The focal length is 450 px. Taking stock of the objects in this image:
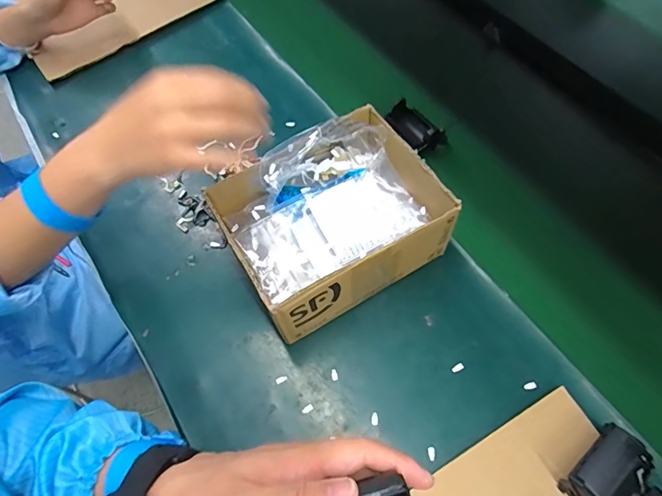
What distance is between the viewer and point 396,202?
17.34 inches

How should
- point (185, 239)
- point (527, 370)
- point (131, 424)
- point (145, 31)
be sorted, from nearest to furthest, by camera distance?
point (131, 424)
point (527, 370)
point (185, 239)
point (145, 31)

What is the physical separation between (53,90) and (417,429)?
0.658 metres

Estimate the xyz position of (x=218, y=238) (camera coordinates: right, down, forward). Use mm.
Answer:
(-129, -11, 515)

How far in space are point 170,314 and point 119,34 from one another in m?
0.457

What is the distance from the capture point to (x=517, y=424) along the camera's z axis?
0.403 m

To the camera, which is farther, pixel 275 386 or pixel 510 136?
pixel 510 136

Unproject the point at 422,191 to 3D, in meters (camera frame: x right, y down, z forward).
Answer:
(0.092, -0.057, 0.450)

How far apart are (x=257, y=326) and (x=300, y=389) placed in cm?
7.8

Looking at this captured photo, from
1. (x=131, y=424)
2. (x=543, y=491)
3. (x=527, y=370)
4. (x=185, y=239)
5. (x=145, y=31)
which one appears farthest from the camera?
(x=145, y=31)

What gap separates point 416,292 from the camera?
1.558 feet

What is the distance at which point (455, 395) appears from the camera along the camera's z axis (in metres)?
0.426

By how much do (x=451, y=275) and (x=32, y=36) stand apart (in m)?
0.660

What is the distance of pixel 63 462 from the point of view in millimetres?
293

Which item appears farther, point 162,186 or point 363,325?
point 162,186

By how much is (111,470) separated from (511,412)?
33.5 centimetres

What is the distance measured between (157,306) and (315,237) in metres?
0.194

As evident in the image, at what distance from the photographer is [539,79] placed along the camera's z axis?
0.670 m

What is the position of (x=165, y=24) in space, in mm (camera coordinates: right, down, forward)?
(-253, -342, 685)

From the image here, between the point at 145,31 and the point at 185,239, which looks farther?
the point at 145,31

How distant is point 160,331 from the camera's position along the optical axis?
1.527 feet

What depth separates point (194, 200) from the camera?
1.767 feet

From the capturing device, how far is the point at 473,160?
588 mm
